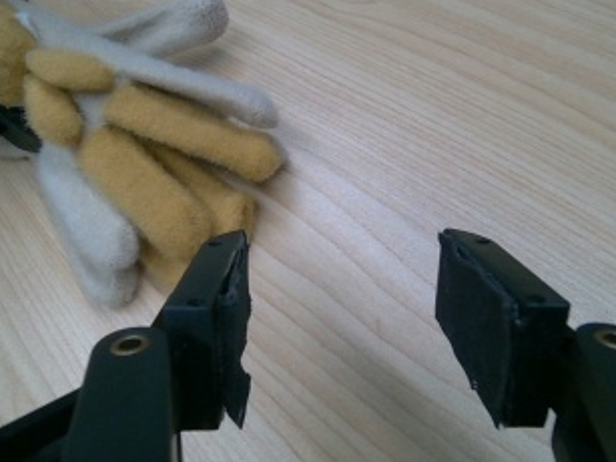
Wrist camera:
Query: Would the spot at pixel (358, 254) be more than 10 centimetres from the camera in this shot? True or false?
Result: True
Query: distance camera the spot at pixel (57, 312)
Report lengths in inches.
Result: 6.6 inches
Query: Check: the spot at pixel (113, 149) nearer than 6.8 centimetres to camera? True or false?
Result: False
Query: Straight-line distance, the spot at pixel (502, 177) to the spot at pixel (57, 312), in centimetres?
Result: 18.0 centimetres
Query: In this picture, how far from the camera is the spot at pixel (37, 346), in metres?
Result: 0.161 metres
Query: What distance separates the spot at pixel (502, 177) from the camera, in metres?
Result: 0.169 metres
